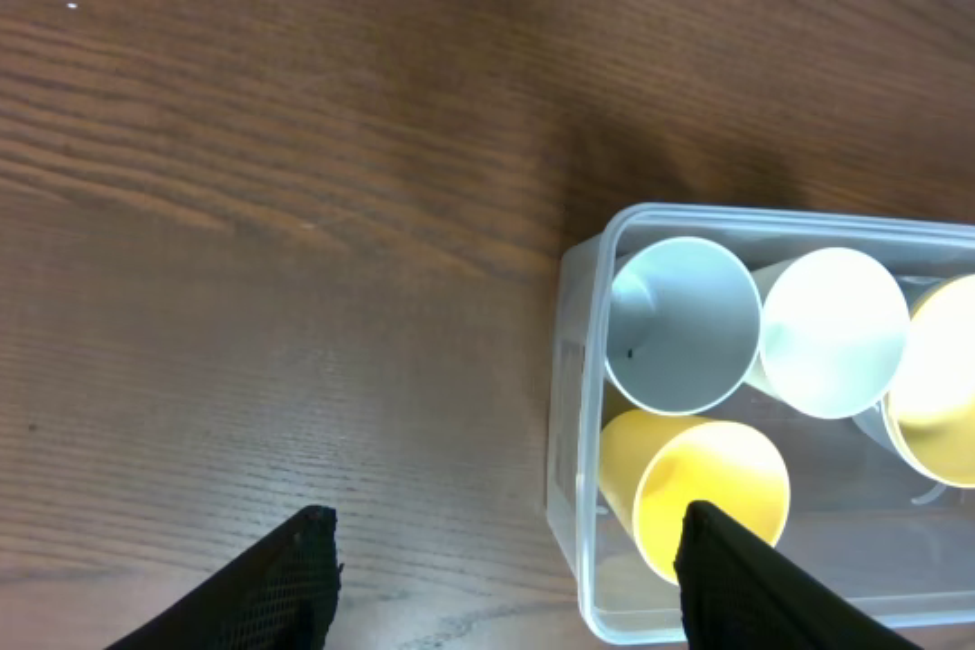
Is the white cup @ [835, 331] to your left, gripper-wise?
[A] Yes
[B] No
Answer:
[B]
how far left or right do the fingers have to go to be in line with the yellow cup @ [974, 399]
[A] left by 29.0 centimetres
[B] right by 29.0 centimetres
Answer:
[B]
How far is the yellow cup @ [974, 399] beyond where the jaws currently end, along the gripper axis?
[A] 22.7 centimetres
[B] 38.5 centimetres
Answer:
[A]
Euclidean distance, fingertips → the container @ [937, 557]?
[A] 94.0 centimetres
[B] 61.4 centimetres
[C] 26.2 centimetres
[D] 40.1 centimetres
Answer:
[D]
